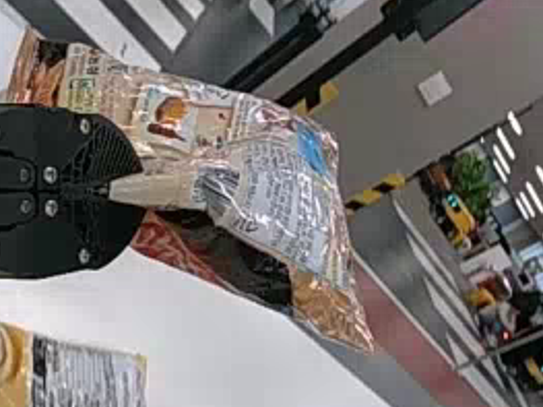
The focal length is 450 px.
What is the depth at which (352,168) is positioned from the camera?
2.338 meters

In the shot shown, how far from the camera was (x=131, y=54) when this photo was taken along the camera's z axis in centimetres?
237.7

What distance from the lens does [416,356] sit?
3.813m

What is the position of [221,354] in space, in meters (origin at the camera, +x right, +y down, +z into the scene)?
(-0.056, 0.171, 0.516)

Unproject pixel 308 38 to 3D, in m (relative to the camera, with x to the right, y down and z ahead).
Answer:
(0.168, -0.744, 1.990)

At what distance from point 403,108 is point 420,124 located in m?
0.126

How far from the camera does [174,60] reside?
2.821m

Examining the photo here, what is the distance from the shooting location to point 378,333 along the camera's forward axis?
335.2 cm

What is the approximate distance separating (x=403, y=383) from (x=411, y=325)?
1051mm

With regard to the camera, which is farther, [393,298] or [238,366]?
[393,298]

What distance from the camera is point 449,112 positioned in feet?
7.067

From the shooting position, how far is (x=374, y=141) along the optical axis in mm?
2253

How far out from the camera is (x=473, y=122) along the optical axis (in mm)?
2171

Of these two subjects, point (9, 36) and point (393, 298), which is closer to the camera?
point (9, 36)

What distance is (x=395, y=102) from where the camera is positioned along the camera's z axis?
7.033 ft

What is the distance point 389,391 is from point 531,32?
2.251 metres

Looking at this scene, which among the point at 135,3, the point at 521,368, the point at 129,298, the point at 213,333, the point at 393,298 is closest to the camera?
the point at 129,298

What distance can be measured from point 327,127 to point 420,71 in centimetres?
50.7

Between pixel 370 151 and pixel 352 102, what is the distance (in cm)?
28.5

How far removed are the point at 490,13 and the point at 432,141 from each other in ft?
2.071

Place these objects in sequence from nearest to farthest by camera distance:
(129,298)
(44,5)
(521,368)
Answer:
1. (129,298)
2. (44,5)
3. (521,368)

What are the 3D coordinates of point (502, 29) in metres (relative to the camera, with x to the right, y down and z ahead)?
(1.035, -0.777, 1.951)

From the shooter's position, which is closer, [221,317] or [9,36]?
[9,36]
